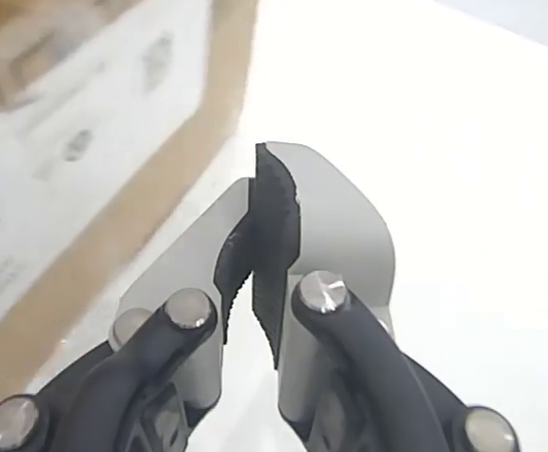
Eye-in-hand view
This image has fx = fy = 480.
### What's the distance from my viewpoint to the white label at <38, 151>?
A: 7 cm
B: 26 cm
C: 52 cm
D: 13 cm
D

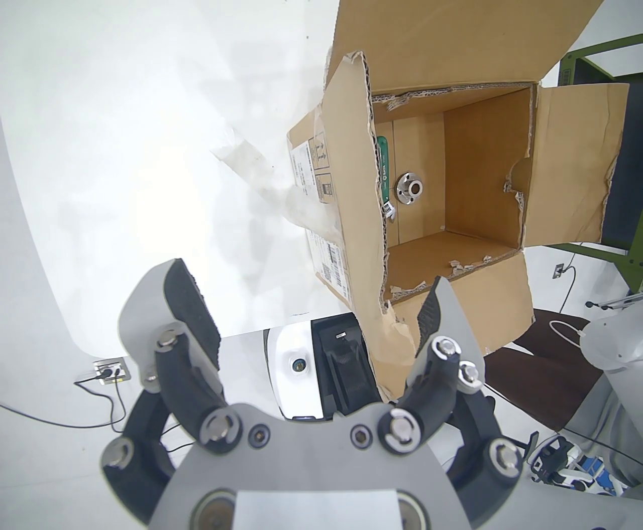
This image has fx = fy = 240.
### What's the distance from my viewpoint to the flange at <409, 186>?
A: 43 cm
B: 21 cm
A

